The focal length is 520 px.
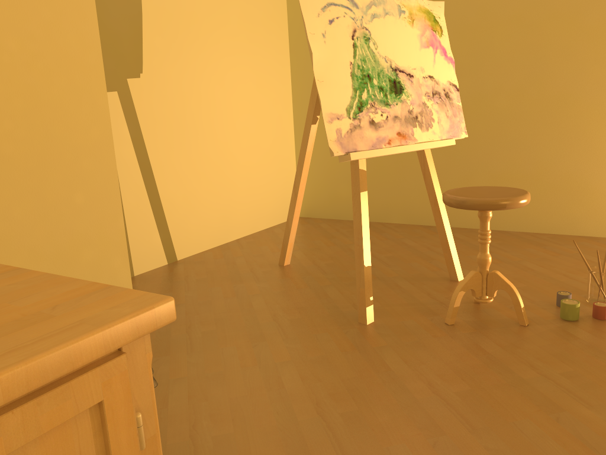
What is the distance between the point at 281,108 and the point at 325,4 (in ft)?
7.33

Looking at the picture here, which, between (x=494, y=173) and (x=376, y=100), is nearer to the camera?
(x=376, y=100)

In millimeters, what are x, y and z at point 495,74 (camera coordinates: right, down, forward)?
(1322, -1053, 3614)

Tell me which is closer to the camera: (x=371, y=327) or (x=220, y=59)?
(x=371, y=327)

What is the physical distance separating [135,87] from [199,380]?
6.37ft

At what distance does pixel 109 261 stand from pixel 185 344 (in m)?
0.92

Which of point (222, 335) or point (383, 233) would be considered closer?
point (222, 335)

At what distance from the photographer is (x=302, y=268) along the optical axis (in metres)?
3.15

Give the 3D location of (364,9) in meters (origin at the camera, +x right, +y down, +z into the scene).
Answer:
(0.28, -0.97, 2.34)

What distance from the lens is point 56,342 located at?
0.48 meters

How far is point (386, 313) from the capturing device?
7.84 feet

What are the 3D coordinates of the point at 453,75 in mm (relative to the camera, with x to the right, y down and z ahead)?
(791, -800, 2766)

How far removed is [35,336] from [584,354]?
1.94m

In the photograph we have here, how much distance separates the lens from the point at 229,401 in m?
1.73

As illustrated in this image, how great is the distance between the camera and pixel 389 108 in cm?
238

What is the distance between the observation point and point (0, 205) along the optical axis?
1112 mm

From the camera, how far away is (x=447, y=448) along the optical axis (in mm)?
1431

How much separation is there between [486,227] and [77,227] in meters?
1.61

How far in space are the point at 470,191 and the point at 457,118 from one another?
0.63 meters

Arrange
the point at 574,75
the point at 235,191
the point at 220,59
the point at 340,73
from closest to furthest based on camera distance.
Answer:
the point at 340,73 → the point at 574,75 → the point at 220,59 → the point at 235,191

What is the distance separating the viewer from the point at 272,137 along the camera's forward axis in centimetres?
431

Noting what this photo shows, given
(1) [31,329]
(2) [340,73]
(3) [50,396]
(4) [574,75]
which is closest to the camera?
(3) [50,396]

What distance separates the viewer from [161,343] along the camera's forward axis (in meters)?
2.21
